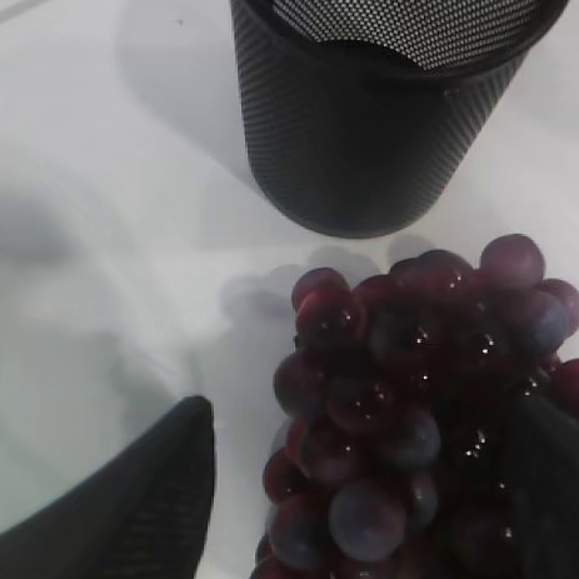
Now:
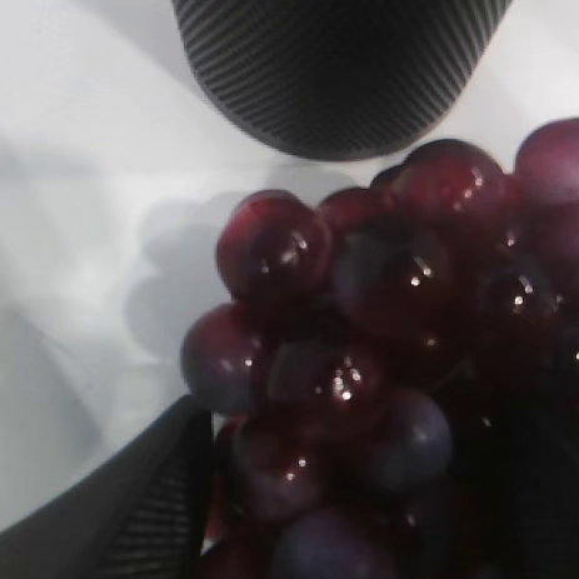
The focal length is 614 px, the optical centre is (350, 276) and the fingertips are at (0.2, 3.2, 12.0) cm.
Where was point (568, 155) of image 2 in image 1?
[512, 258]
